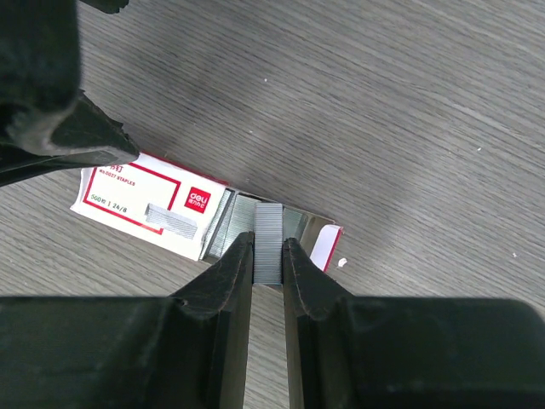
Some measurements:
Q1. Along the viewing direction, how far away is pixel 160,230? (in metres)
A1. Maybe 0.156 m.

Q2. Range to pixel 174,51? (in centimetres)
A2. I'd say 16.3 cm.

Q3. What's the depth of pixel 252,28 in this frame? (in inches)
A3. Pixel 252,28 sits about 6.3 in away.

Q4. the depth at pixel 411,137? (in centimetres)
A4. Estimated at 15.8 cm.

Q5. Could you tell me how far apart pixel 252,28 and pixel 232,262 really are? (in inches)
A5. They're about 4.5 in apart.

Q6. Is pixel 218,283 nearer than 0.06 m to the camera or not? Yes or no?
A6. no

